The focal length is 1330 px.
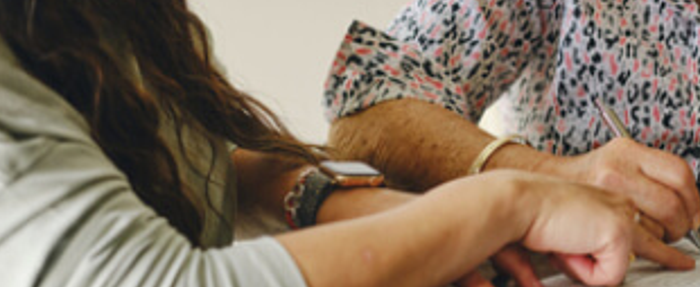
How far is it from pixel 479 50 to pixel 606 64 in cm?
15

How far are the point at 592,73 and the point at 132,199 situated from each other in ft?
2.91

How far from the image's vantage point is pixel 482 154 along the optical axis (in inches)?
47.3

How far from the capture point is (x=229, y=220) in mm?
1112

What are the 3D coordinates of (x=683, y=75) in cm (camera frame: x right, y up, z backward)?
(39, 8, -153)

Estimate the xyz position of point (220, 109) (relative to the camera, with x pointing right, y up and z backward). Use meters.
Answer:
(-0.11, 0.03, -1.16)

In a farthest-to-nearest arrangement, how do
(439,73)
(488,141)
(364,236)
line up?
(439,73) → (488,141) → (364,236)

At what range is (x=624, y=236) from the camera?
883mm

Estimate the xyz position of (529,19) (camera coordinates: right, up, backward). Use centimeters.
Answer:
(21, 15, -155)

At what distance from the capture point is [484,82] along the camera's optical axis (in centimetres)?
155

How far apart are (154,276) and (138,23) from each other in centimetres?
47

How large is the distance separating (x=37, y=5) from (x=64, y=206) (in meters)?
0.18

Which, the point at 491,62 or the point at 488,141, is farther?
the point at 491,62

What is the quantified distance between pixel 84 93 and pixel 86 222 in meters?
0.19

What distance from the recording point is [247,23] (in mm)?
2152

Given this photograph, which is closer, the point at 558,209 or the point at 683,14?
the point at 558,209

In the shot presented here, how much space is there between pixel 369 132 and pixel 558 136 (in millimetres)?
359

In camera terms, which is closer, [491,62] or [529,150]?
[529,150]

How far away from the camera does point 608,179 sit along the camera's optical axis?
108 centimetres

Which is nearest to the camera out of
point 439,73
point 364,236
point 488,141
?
point 364,236

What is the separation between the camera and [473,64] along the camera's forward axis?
1.52m

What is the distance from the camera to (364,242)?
2.61 ft

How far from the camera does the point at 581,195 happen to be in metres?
0.90
